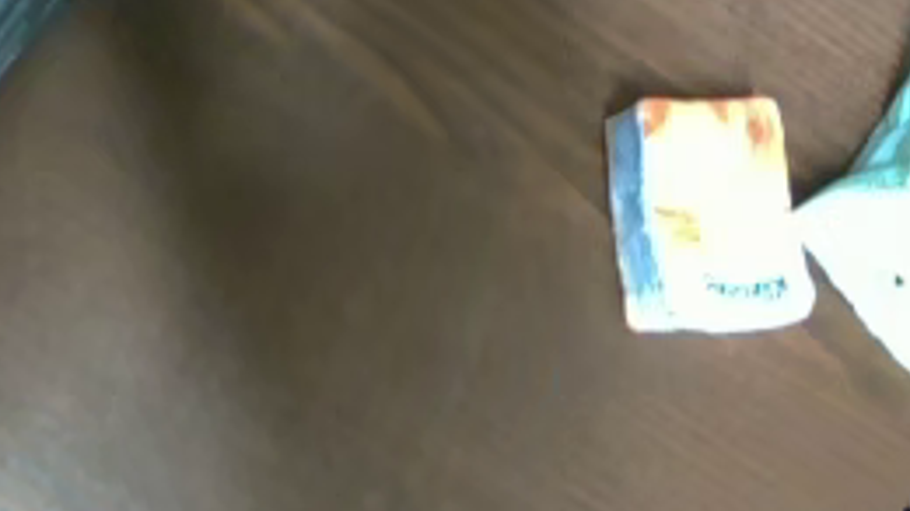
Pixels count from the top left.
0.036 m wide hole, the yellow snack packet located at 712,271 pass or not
Nope.
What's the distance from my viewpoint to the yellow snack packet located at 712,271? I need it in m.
0.362
